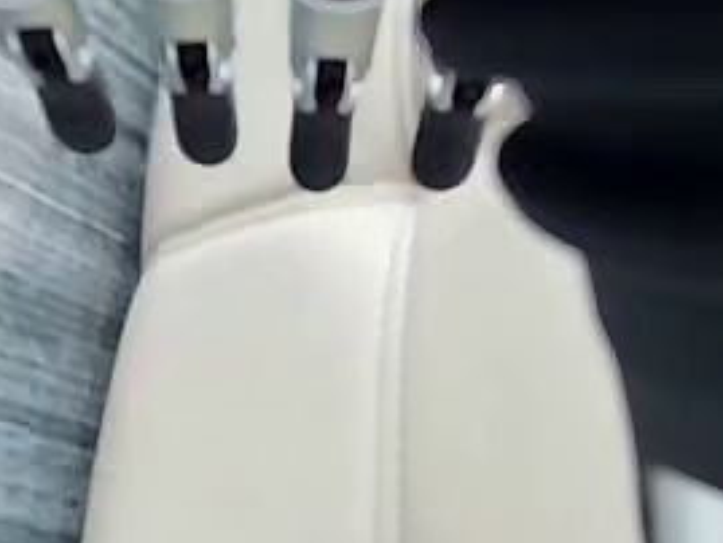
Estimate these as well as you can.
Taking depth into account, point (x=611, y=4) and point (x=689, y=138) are 1.0 cm apart.
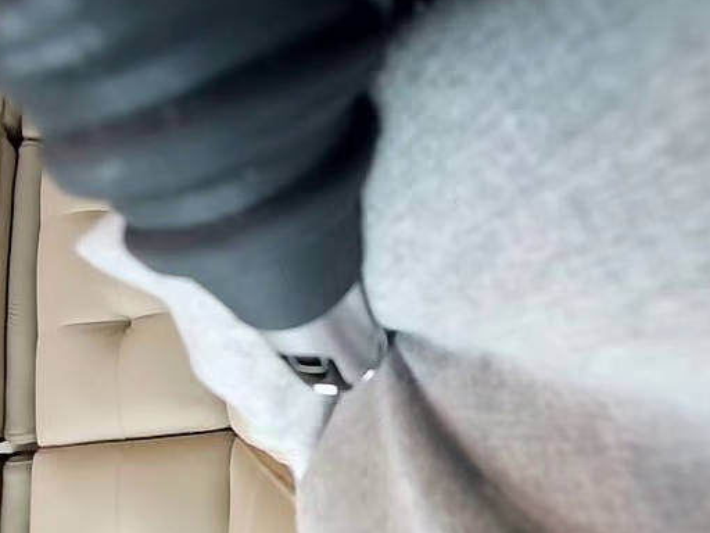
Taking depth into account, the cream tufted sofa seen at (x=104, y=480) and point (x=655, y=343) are 107.7 cm apart.
